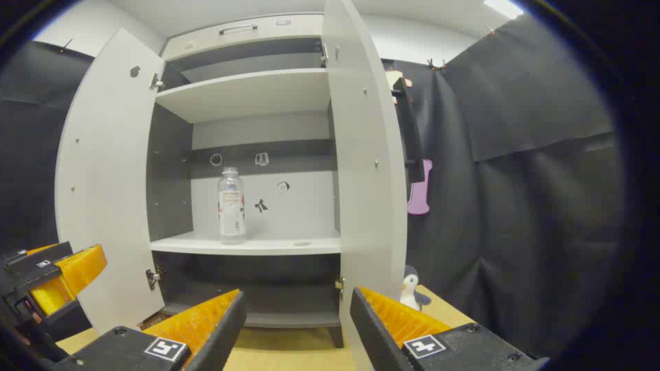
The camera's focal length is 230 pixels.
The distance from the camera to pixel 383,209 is 8.8 in.
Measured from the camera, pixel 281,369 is 13.2 in away.
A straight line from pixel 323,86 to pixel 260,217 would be 19.6 in long.
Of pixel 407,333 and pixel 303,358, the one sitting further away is pixel 303,358.
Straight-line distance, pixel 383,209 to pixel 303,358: 19.7 in.
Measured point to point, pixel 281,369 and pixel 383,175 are 20.8 in apart.
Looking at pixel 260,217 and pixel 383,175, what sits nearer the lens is pixel 383,175.
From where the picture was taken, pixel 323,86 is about 21.2 in away.
